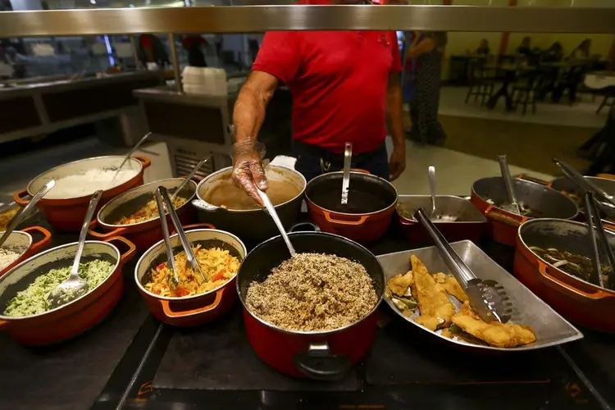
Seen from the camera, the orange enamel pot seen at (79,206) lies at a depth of 1.078 metres.
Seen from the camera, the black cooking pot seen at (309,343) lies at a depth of 0.646 metres.
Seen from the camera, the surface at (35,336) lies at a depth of 0.754 metres.
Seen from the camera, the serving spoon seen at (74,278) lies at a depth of 0.848 metres.
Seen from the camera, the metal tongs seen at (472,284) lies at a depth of 0.791 metres.
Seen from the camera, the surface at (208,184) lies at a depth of 1.119 metres.
